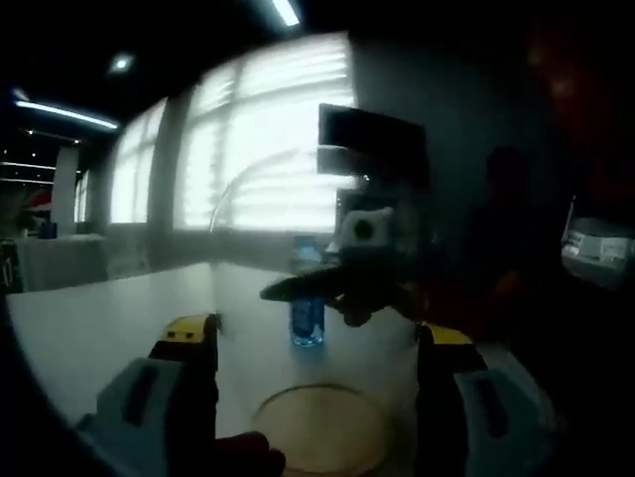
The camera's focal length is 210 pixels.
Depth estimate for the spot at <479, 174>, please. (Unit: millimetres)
1023 mm.
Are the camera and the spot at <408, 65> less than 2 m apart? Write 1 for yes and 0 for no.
1
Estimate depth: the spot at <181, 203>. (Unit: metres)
1.724 m.
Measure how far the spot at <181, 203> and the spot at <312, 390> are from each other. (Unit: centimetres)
209.1 cm.
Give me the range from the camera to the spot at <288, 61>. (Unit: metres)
1.454 m.
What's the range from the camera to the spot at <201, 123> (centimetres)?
170.3 cm.
